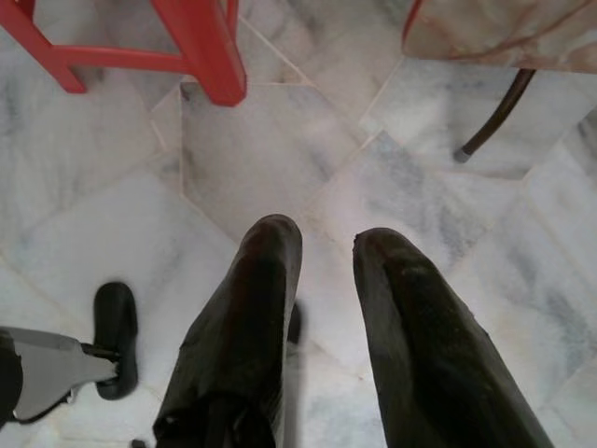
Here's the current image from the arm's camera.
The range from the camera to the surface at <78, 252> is 66.7 centimeters.
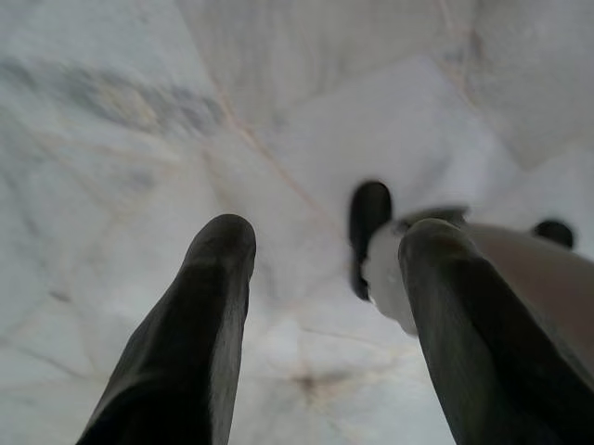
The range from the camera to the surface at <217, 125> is 59.5 centimeters.
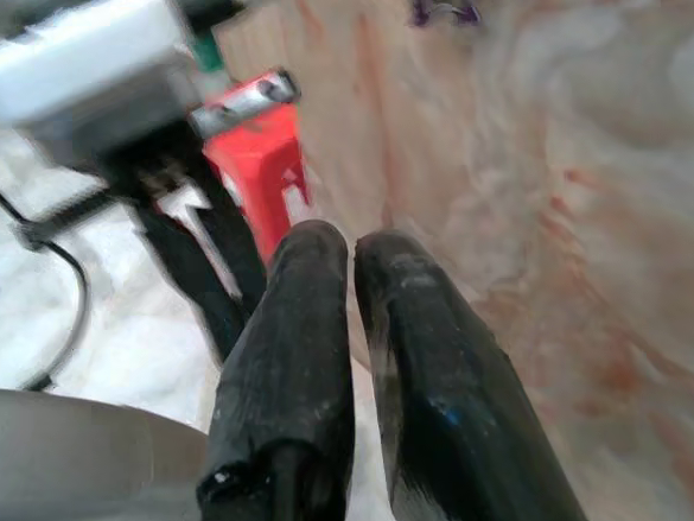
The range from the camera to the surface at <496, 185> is 32.2 centimeters.
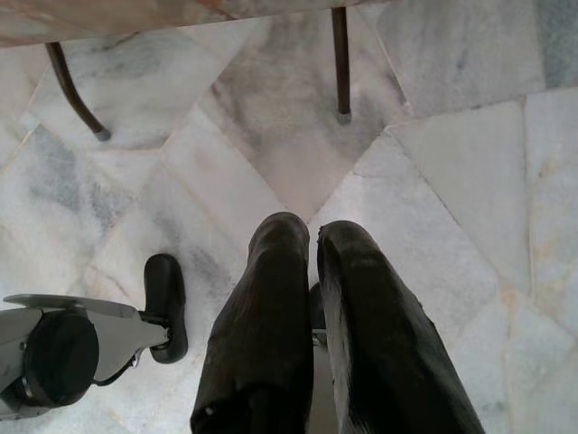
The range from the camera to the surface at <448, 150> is 64.9 centimeters.
